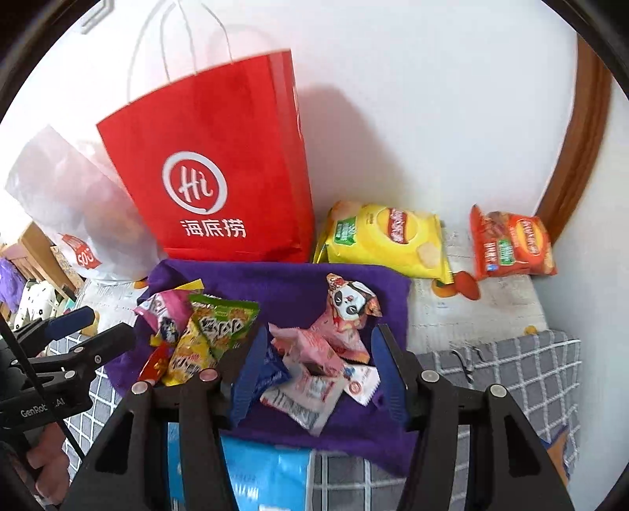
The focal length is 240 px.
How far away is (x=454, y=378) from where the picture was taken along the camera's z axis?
8.73 inches

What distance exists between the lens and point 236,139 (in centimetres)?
18.3

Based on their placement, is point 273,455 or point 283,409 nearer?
point 273,455

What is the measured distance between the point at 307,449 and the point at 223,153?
27.3 cm

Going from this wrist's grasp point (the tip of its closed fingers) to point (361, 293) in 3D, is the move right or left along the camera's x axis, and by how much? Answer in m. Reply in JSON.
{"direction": "right", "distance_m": 0.041}

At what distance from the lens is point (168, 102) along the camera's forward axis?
0.148 m

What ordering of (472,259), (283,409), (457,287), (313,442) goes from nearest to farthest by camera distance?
1. (313,442)
2. (283,409)
3. (457,287)
4. (472,259)

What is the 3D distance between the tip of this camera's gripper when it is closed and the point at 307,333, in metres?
0.098

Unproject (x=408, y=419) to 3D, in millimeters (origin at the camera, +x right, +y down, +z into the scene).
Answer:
(28, 48, 63)

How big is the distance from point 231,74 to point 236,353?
19.1 cm

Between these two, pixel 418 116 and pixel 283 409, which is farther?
pixel 418 116

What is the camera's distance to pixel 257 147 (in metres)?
0.189

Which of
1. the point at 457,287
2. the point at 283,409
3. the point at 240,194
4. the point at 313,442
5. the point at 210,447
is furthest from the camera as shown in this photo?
the point at 457,287

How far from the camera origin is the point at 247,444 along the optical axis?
0.158 meters

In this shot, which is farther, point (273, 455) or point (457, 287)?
point (457, 287)

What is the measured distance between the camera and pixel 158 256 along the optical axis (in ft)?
1.118

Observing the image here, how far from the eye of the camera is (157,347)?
22.0cm

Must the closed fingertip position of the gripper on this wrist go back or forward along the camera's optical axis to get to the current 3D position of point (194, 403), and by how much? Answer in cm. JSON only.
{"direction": "back", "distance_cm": 7.0}

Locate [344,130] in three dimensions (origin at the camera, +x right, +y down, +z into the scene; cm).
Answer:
(3.4, -18.6, 29.1)

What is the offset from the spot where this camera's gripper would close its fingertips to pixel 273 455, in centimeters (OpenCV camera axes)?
(-3.8, 11.4, 2.0)

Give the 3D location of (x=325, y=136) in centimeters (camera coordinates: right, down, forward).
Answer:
(0.9, -18.0, 29.9)

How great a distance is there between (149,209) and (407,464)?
42.0cm

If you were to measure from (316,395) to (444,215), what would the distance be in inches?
13.78

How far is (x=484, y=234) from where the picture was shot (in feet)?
1.021

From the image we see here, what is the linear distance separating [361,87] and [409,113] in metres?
0.074

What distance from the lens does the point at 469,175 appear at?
31.5 cm

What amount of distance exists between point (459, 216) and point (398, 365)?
388 mm
